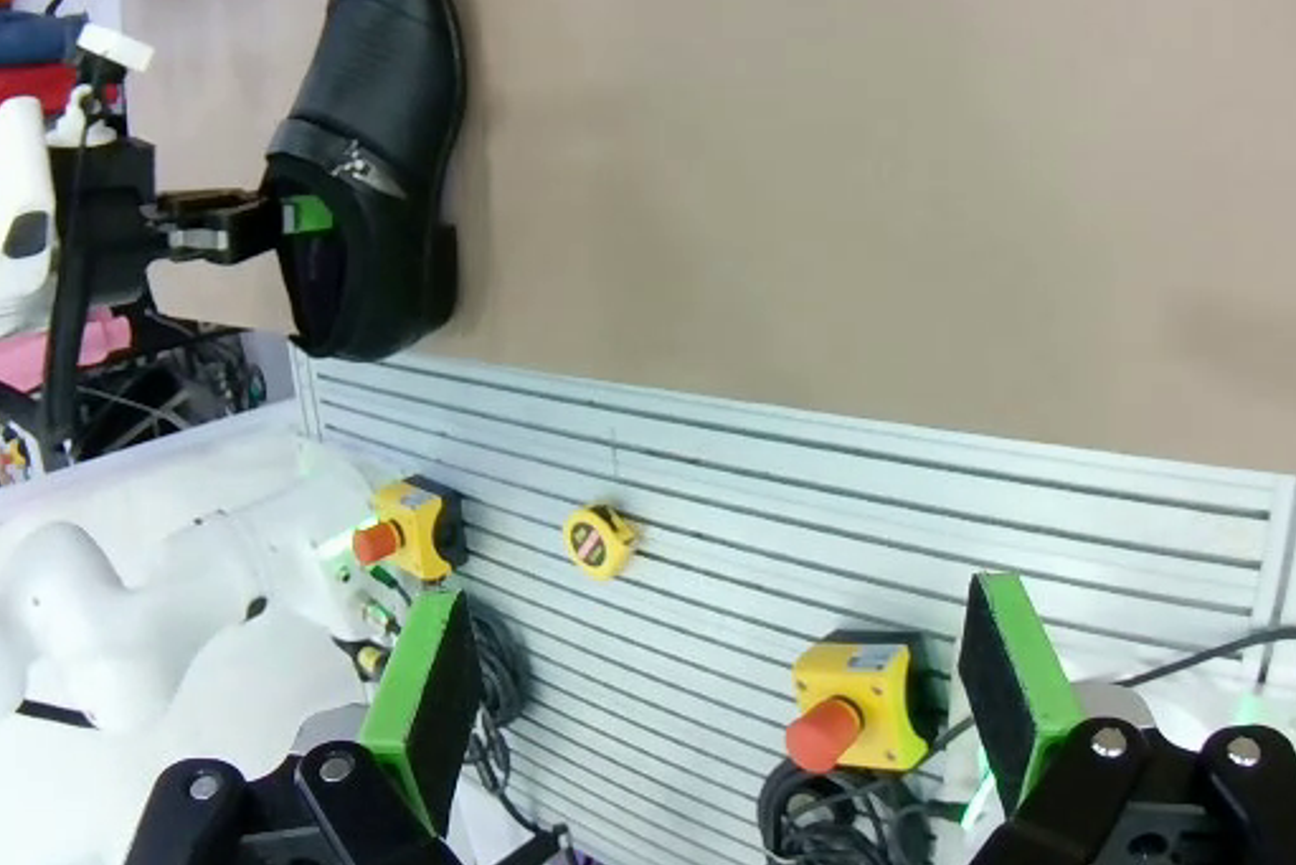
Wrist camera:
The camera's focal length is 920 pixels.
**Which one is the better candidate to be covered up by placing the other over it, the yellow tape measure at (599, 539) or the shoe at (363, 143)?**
the yellow tape measure

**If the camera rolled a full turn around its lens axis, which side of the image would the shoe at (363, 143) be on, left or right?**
left

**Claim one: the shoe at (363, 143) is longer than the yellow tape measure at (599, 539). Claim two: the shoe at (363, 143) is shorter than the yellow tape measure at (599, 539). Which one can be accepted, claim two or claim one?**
claim one

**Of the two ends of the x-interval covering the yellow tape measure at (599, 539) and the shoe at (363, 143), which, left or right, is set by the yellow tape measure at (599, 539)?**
right

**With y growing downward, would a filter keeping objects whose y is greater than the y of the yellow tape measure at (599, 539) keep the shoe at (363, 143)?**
no

